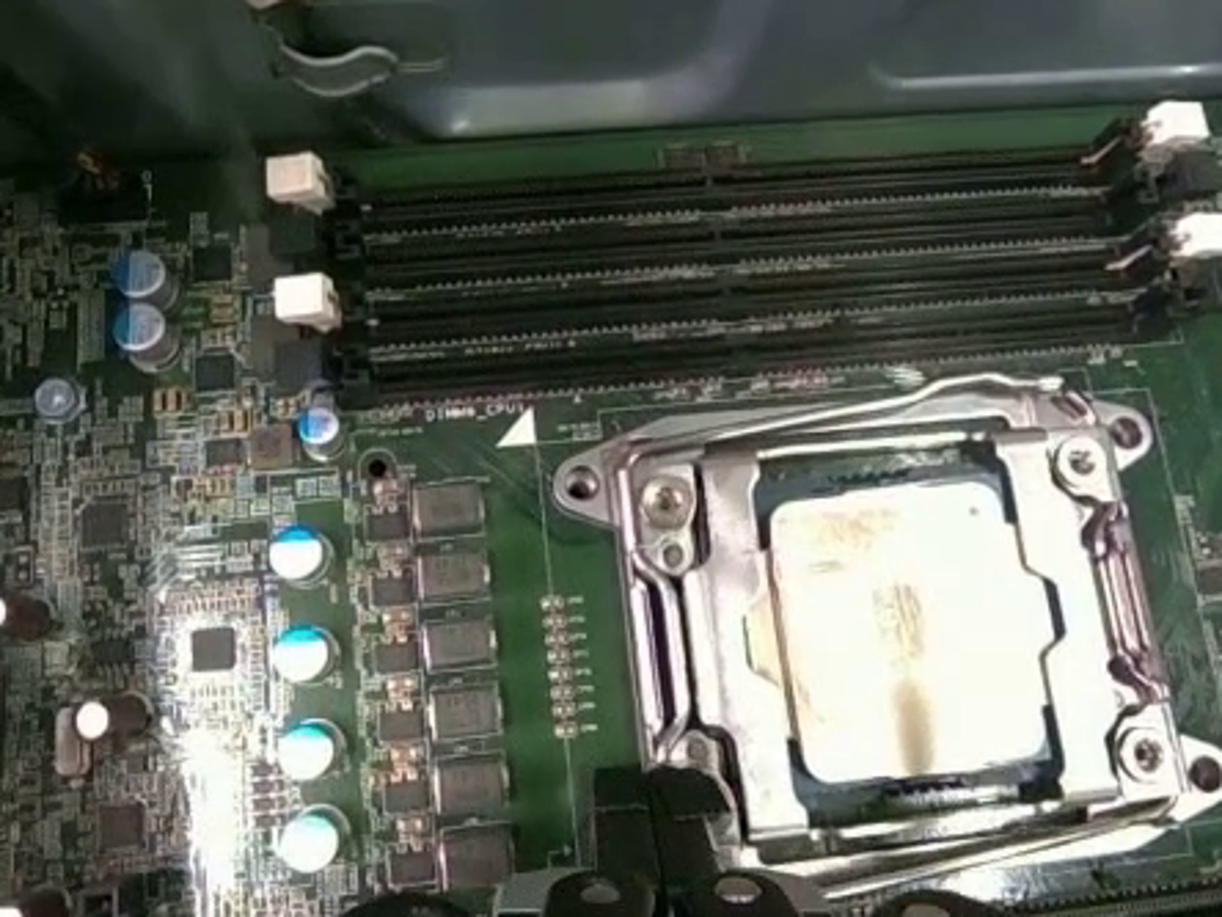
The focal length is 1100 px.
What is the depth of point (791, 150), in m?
0.194
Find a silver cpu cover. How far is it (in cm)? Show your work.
Location: (890, 615)
Edges: (636, 669), (1144, 600)
Size in pixels = sqrt((1144 - 636)^2 + (669 - 600)^2) = 513 px
True size ≈ 8.2 cm
Distance = focal length * true size / size in pixels = 1100 * 8.2 / 513 = 17.6 cm
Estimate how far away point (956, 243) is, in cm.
19.1
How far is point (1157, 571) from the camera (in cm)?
18.1
